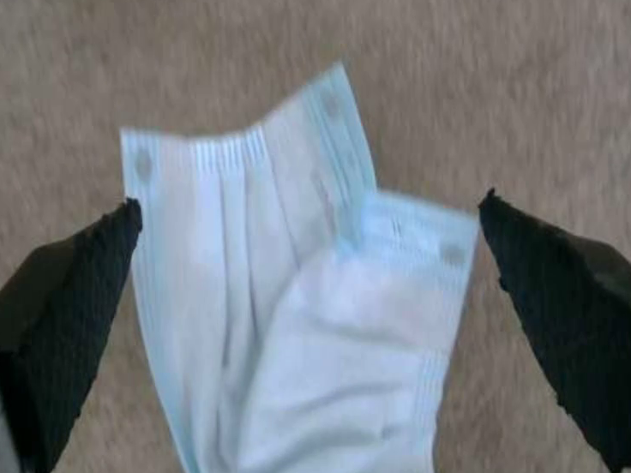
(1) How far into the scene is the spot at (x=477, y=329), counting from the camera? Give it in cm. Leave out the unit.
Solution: 16.2
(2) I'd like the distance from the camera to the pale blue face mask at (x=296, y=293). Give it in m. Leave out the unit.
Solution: 0.158
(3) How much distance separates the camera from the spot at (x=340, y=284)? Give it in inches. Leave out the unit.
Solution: 6.2
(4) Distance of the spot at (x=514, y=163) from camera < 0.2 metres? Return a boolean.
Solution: True
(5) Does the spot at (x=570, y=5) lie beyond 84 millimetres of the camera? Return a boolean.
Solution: True
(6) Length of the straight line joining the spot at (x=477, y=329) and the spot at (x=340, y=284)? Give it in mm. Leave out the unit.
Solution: 52
